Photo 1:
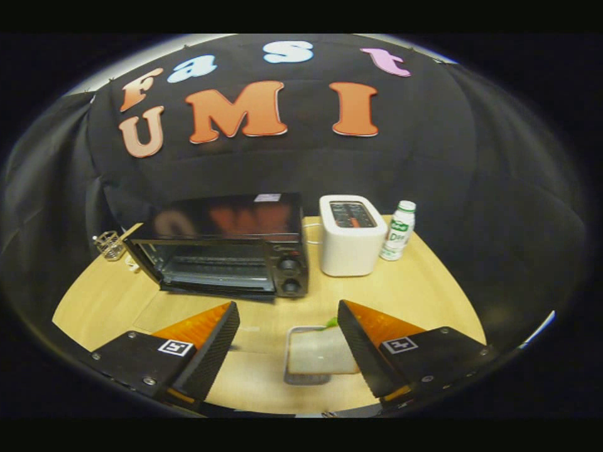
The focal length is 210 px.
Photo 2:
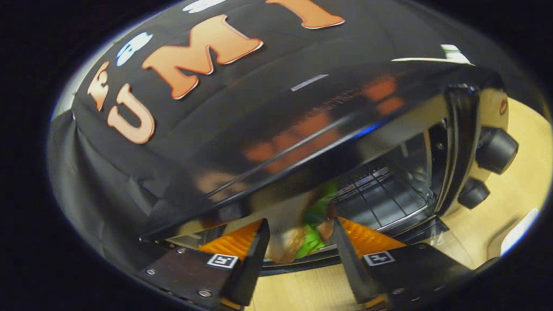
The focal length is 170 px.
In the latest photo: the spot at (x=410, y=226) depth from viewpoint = 126mm
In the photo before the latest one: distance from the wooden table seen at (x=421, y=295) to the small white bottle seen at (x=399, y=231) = 175mm
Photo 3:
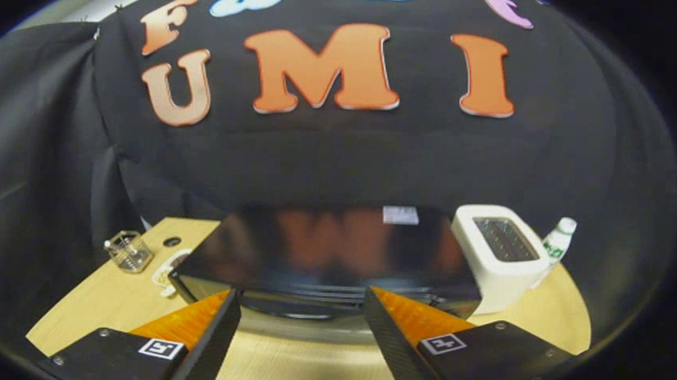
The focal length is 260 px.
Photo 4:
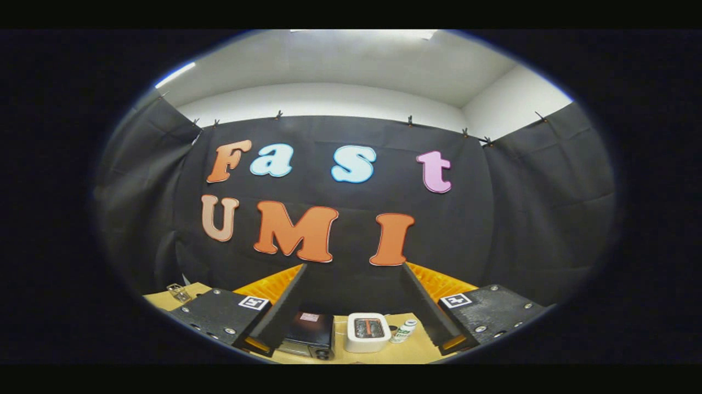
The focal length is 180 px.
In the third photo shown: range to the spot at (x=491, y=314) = 339mm
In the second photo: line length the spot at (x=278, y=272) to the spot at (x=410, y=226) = 194mm
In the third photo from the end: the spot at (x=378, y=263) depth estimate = 53mm
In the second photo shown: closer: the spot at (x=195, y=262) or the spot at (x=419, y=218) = the spot at (x=195, y=262)
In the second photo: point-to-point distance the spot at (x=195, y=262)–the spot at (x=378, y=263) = 87mm
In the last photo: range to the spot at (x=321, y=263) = 718mm
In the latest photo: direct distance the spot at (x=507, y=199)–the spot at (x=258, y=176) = 1337mm
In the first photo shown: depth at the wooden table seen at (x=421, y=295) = 375mm
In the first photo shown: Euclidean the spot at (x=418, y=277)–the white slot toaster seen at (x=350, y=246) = 217mm
